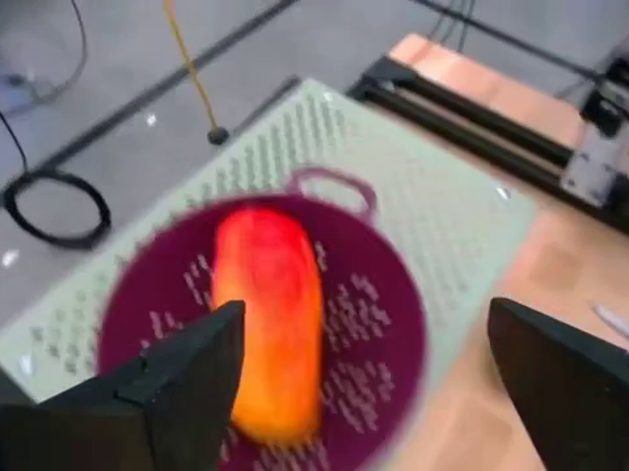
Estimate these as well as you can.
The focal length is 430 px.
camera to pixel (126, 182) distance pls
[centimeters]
Depth: 158.1 cm.
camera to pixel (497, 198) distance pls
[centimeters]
Depth: 32.6 cm.
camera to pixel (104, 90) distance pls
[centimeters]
Depth: 183.7 cm.
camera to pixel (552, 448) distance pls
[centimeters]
Depth: 8.0 cm.
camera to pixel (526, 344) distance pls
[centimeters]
Depth: 8.7 cm.
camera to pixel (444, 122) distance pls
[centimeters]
Depth: 56.3 cm.
